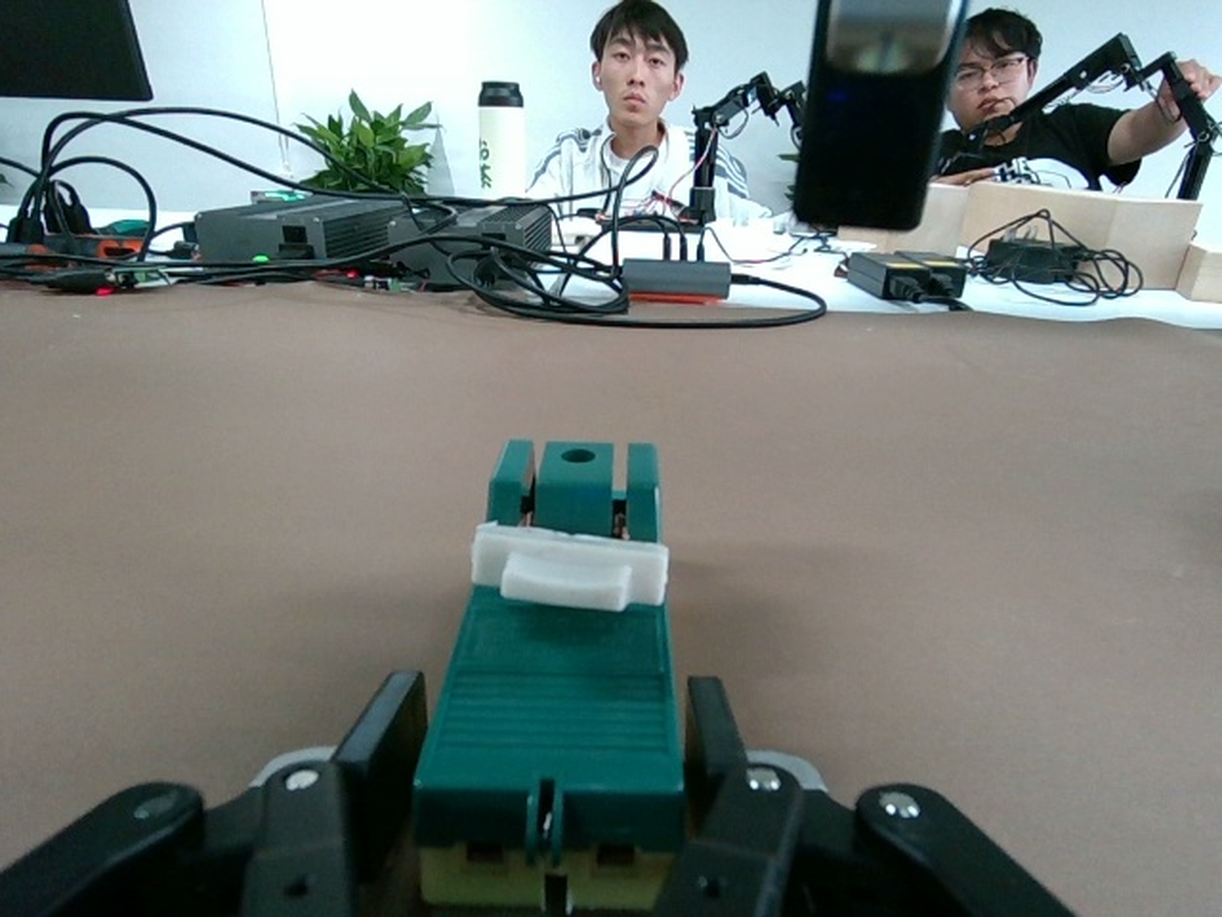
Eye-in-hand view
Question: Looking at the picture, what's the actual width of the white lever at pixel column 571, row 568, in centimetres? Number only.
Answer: 1.4

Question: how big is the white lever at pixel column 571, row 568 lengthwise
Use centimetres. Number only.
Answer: 3.8

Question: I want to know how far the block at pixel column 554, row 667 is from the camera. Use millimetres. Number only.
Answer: 139

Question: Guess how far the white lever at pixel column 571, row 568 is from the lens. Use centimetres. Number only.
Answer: 14.1

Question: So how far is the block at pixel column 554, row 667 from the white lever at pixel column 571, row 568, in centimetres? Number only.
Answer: 1.9

